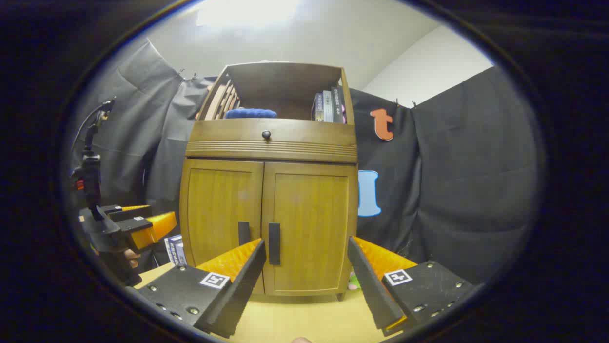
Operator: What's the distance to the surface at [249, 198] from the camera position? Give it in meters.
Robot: The camera is 0.40 m from the surface at [249, 198].
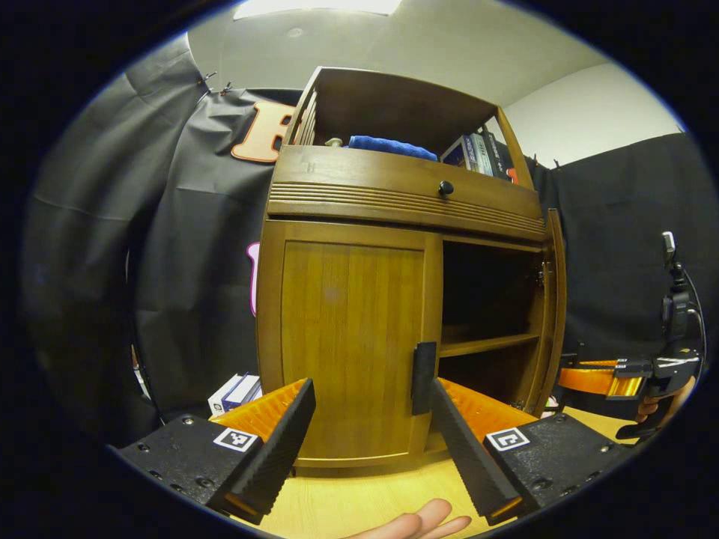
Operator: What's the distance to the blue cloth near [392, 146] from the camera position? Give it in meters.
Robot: The camera is 0.39 m from the blue cloth near [392, 146].
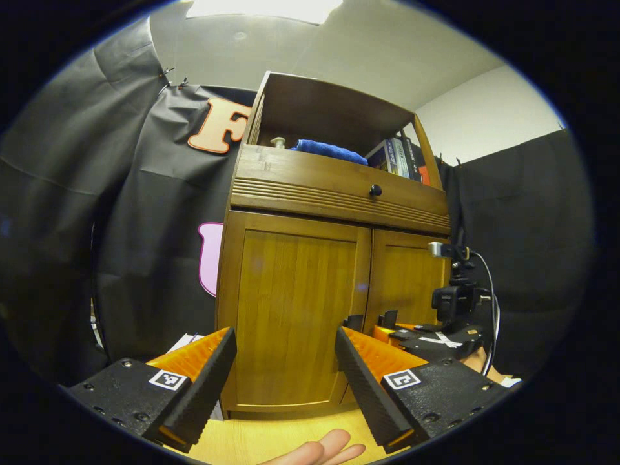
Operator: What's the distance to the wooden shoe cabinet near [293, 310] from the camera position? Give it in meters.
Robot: The camera is 0.33 m from the wooden shoe cabinet near [293, 310].
